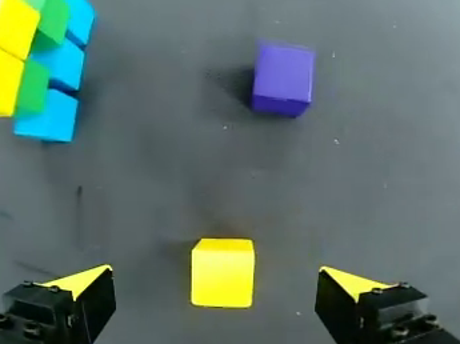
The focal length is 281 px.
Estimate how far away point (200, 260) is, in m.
0.128
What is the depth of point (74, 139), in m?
0.173
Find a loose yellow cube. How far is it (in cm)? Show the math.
Position in the image: (221, 272)
Endpoints: (191, 274), (254, 274)
Size in pixels = 254 - 191 = 63 px
True size ≈ 3.0 cm
Distance from the camera = focal length · true size / size in pixels = 281 · 3.0 / 63 = 13.4 cm
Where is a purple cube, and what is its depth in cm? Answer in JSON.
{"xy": [281, 79], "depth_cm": 13.2}
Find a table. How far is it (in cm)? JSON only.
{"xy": [176, 178], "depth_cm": 16.4}
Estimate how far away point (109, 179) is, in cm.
16.8
